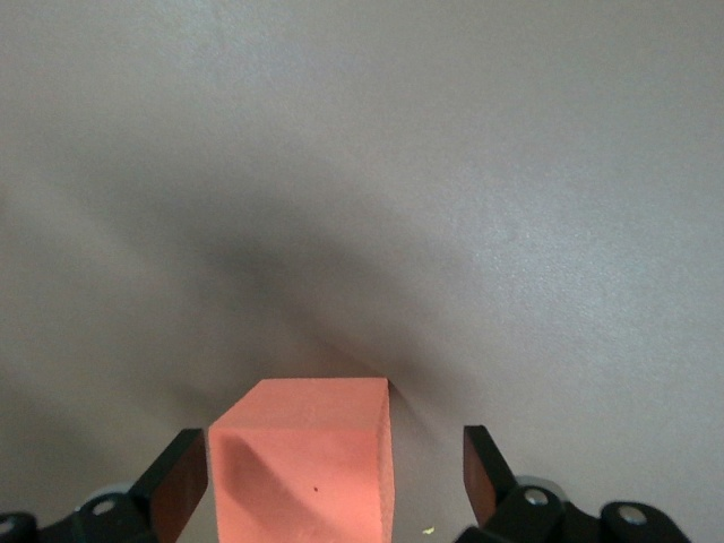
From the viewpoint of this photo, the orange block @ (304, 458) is 5.7 in away.
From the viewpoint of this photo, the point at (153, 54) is 8.1 in away.
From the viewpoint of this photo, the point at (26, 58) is 8.4 in away.
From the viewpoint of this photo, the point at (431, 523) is 8.0 in away.
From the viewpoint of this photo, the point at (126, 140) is 8.3 in away.
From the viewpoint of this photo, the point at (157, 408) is 8.6 in away.
